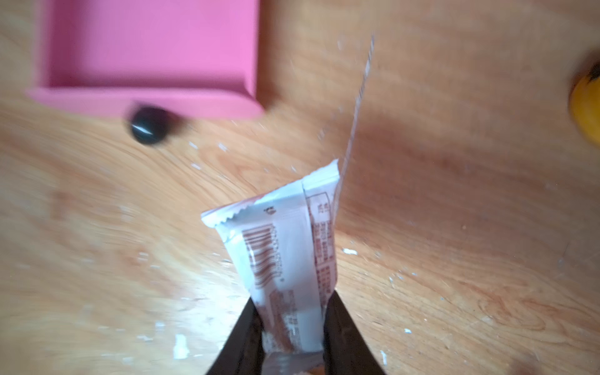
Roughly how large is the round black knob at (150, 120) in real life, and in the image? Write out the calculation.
Actual size: about 2.8 cm
Opposite edges: (146, 144), (153, 107)
Size in the image = sqrt((153 - 146)^2 + (144 - 107)^2) = 38 px
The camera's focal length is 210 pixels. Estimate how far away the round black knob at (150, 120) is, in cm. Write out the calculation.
Distance from the camera = focal length * actual size / size in the image = 210 * 2.8 / 38 = 15.5 cm
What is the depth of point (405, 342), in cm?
16.0
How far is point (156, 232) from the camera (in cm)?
18.7
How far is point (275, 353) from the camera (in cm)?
7.8
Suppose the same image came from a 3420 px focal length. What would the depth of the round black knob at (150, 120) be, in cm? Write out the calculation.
Distance from the camera = focal length * actual size / size in the image = 3420 * 2.8 / 38 = 252.0 cm
